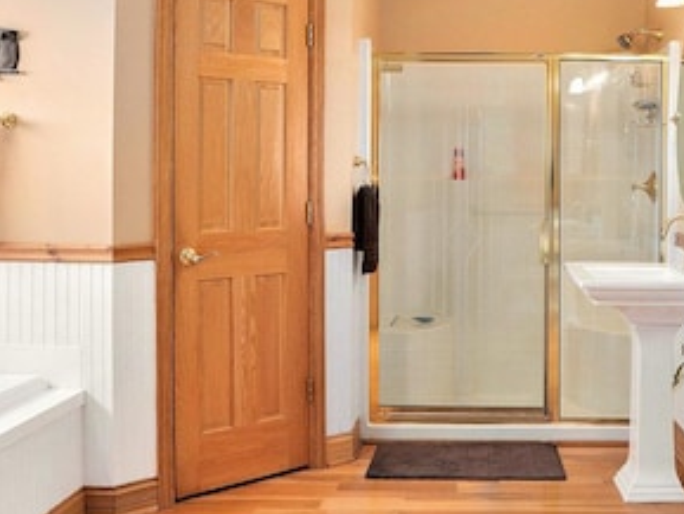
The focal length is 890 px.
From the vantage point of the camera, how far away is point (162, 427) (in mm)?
3422

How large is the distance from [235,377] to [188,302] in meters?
0.38

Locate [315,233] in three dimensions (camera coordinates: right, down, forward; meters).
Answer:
(-0.10, -0.10, 3.77)

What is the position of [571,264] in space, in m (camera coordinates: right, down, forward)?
(1.02, 0.03, 3.89)

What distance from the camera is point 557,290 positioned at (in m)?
4.24

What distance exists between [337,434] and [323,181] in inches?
42.6

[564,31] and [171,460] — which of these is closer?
[171,460]

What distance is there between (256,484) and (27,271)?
120 cm

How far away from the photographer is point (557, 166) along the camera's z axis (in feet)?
13.7

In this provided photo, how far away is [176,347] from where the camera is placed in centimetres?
344

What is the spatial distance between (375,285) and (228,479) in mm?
1112

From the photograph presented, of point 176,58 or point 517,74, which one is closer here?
point 176,58

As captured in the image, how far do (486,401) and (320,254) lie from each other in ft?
4.03

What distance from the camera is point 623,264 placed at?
13.3 ft

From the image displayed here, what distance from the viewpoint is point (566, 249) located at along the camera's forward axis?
13.9 ft

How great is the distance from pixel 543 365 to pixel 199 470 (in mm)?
1706

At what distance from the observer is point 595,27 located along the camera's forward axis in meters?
4.70

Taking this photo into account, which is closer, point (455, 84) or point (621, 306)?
point (621, 306)

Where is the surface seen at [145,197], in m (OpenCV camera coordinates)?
(-0.70, -0.22, 3.32)

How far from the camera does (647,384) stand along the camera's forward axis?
11.1 ft

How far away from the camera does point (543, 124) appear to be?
164 inches
